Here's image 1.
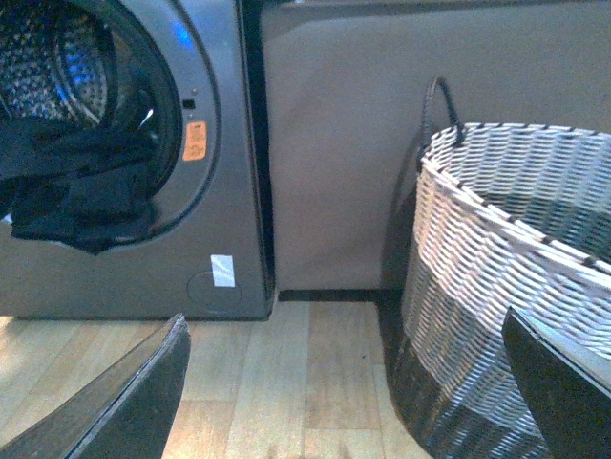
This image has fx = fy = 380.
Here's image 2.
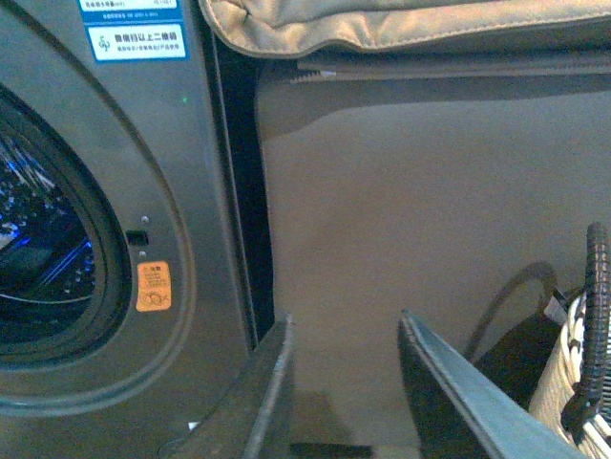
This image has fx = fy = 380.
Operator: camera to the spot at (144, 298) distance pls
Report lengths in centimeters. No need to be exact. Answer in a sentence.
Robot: Looking through the camera, the spot at (144, 298) is about 38 centimetres away.
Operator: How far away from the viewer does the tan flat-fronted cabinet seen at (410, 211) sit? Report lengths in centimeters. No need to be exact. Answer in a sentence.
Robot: The camera depth at the tan flat-fronted cabinet seen at (410, 211) is 33 centimetres.
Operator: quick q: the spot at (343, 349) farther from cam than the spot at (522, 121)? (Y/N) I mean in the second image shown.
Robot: Y
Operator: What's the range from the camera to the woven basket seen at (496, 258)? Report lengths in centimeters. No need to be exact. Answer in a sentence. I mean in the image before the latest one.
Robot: The estimated depth of the woven basket seen at (496, 258) from the camera is 36 centimetres.
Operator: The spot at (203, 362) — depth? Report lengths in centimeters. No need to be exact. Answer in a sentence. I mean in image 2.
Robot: Measured from the camera, the spot at (203, 362) is 42 centimetres away.
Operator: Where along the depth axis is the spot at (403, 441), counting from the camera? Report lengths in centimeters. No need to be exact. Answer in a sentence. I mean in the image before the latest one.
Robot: Relative to the camera, the spot at (403, 441) sits at a depth of 61 centimetres.
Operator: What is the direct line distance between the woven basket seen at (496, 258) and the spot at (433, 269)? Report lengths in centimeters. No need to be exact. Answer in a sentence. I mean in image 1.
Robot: A straight line from the woven basket seen at (496, 258) to the spot at (433, 269) would be 11 centimetres long.
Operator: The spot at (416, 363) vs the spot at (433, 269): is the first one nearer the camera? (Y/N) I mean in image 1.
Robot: N
